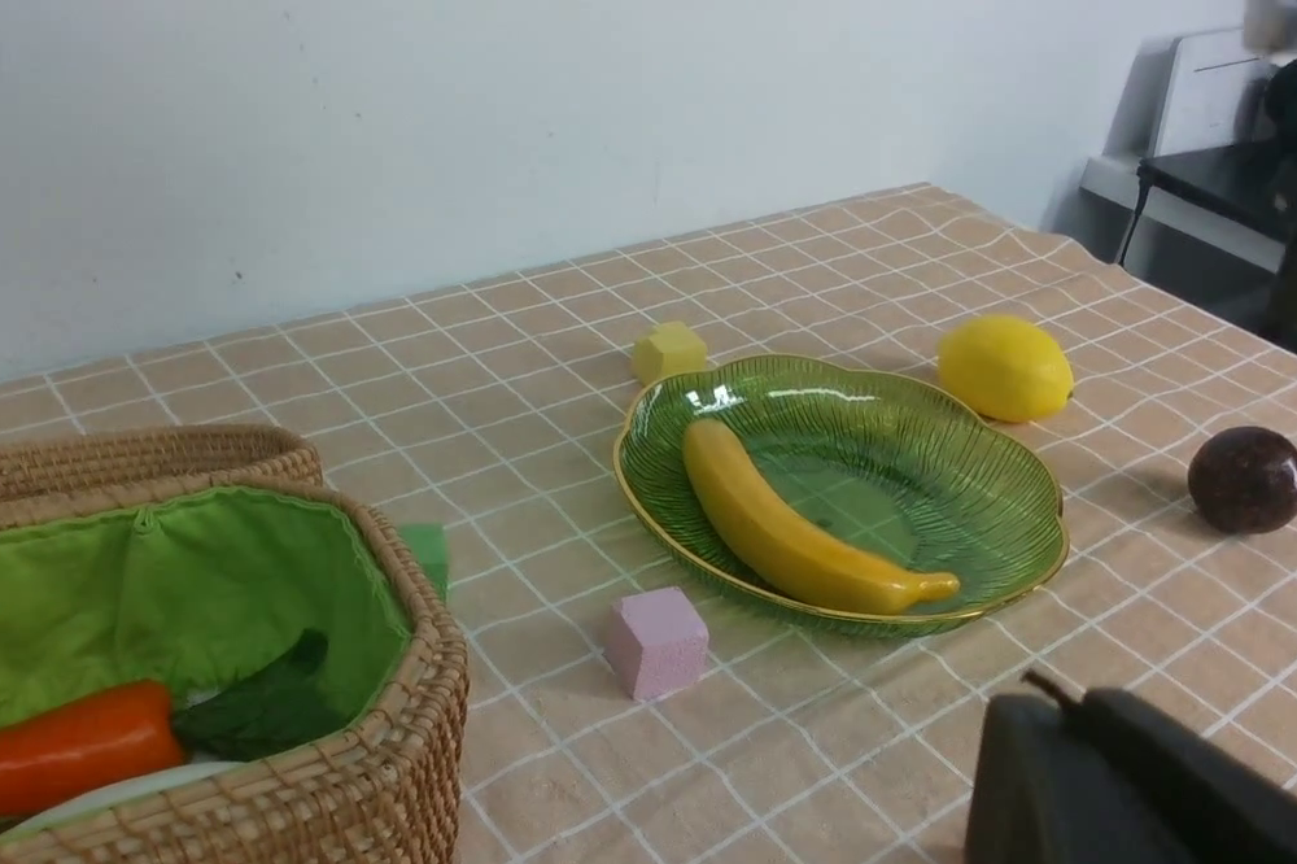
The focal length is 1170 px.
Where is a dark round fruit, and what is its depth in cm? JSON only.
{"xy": [1247, 480], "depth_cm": 69.0}
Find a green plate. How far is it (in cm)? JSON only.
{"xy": [939, 480], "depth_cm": 70.6}
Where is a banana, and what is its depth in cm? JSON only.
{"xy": [794, 544], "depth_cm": 60.2}
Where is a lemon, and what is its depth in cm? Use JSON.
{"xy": [1005, 367], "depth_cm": 78.5}
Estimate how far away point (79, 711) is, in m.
0.441
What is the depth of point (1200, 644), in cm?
63.2
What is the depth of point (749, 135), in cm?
102.1
